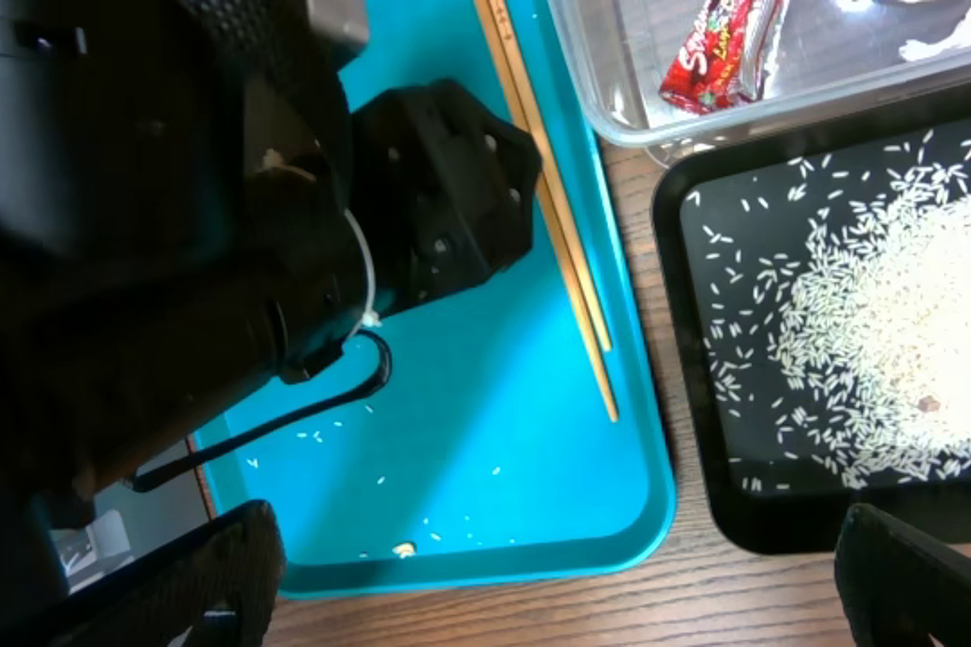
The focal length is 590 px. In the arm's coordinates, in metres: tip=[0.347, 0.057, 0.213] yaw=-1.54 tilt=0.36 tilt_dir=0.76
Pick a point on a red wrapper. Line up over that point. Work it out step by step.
Red wrapper: pixel (707, 87)
Spot straight below the gripper: (658, 323)
Offset right in the picture ≈ 0.019 m
Offset up in the picture ≈ 0.111 m
Picture right, in the arm's axes = (cos(yaw), sin(yaw)) = (cos(-1.54), sin(-1.54)) = (0.031, -1.000)
Picture up, in the arm's axes = (-sin(yaw), cos(yaw)) = (1.000, 0.031)
Move = offset right × picture right + offset up × picture up = 0.019 × (0.031, -1.000) + 0.111 × (1.000, 0.031) = (0.112, -0.016) m
Target = tip + move = (0.347, 0.057) + (0.112, -0.016) = (0.459, 0.041) m
Length of the move = √(0.112² + (-0.016)²) = 0.113 m
Already lined up (within 0.02 m)? 0.113 ≥ 0.02, so no
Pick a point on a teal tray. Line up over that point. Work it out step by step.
Teal tray: pixel (486, 469)
Spot straight below the gripper: (658, 323)
Offset right in the picture ≈ -0.097 m
Offset up in the picture ≈ -0.091 m
Picture right, in the arm's axes = (cos(yaw), sin(yaw)) = (cos(-1.54), sin(-1.54)) = (0.031, -1.000)
Picture up, in the arm's axes = (-sin(yaw), cos(yaw)) = (1.000, 0.031)
Move = offset right × picture right + offset up × picture up = -0.097 × (0.031, -1.000) + (-0.091) × (1.000, 0.031) = (-0.094, 0.094) m
Target = tip + move = (0.347, 0.057) + (-0.094, 0.094) = (0.253, 0.151) m
Length of the move = √((-0.094)² + 0.094²) = 0.133 m
Already lined up (within 0.02 m)? 0.133 ≥ 0.02, so no
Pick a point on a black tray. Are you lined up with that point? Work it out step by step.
Black tray: pixel (970, 509)
Spot straight below the gripper: (658, 323)
Offset right in the picture ≈ 0.147 m
Offset up in the picture ≈ -0.080 m
Picture right, in the arm's axes = (cos(yaw), sin(yaw)) = (cos(-1.54), sin(-1.54)) = (0.031, -1.000)
Picture up, in the arm's axes = (-sin(yaw), cos(yaw)) = (1.000, 0.031)
Move = offset right × picture right + offset up × picture up = 0.147 × (0.031, -1.000) + (-0.080) × (1.000, 0.031) = (-0.075, -0.149) m
Target = tip + move = (0.347, 0.057) + (-0.075, -0.149) = (0.272, -0.092) m
Length of the move = √((-0.075)² + (-0.149)²) = 0.167 m
Lined up (within 0.02 m)? 0.167 ≥ 0.02, so no
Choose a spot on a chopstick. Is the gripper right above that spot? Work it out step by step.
Chopstick: pixel (587, 322)
Spot straight below the gripper: (658, 323)
Offset right in the picture ≈ -0.037 m
Offset up in the picture ≈ -0.001 m
Picture right, in the arm's axes = (cos(yaw), sin(yaw)) = (cos(-1.54), sin(-1.54)) = (0.031, -1.000)
Picture up, in the arm's axes = (-sin(yaw), cos(yaw)) = (1.000, 0.031)
Move = offset right × picture right + offset up × picture up = -0.037 × (0.031, -1.000) + (-0.001) × (1.000, 0.031) = (-0.002, 0.037) m
Target = tip + move = (0.347, 0.057) + (-0.002, 0.037) = (0.345, 0.094) m
Length of the move = √((-0.002)² + 0.037²) = 0.037 m
Lined up (within 0.02 m)? 0.037 ≥ 0.02, so no
